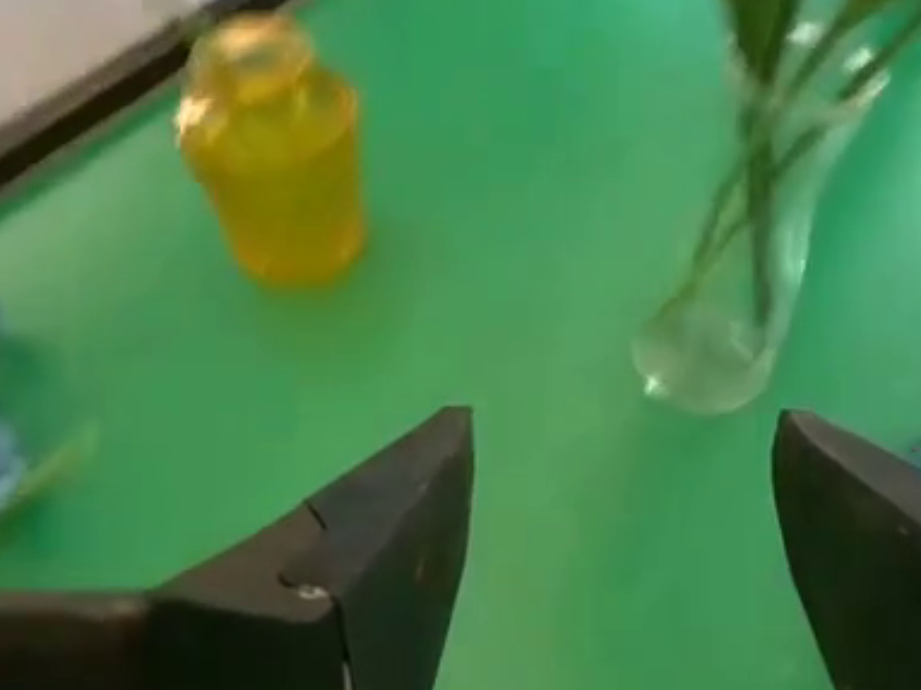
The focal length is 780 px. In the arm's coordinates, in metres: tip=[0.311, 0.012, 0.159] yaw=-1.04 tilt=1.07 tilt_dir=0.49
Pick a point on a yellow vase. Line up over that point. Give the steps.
Yellow vase: at (272, 147)
Where the gripper would land: below the image
Error right in the image ≈ -0.106 m
Error up in the image ≈ 0.192 m
Image right, in the arm's axes = (cos(yaw), sin(yaw)) = (cos(-1.04), sin(-1.04)) = (0.506, -0.862)
Image up, in the arm's axes = (-sin(yaw), cos(yaw)) = (0.862, 0.506)
Move = error right × image right + error up × image up = -0.106 × (0.506, -0.862) + 0.192 × (0.862, 0.506) = (0.112, 0.189) m
Target = tip + move = (0.311, 0.012) + (0.112, 0.189) = (0.423, 0.201) m
Distance to move = √(0.112² + 0.189²) = 0.220 m
Lined up before moving (within 0.02 m)? 0.220 ≥ 0.02, so no
